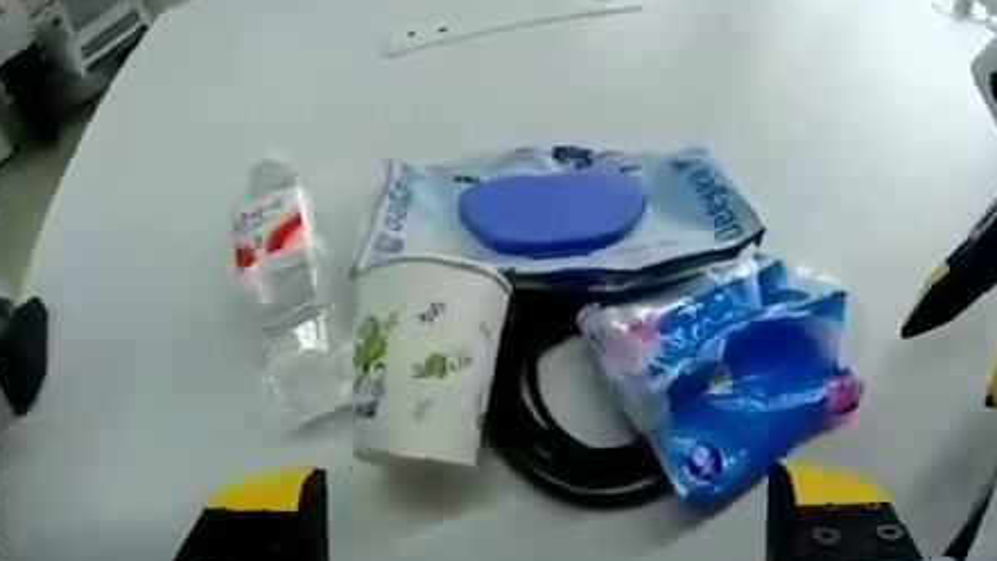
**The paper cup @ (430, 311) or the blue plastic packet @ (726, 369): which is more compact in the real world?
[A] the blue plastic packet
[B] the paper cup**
[B]

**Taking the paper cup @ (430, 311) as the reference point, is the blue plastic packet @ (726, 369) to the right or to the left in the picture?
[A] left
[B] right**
[B]

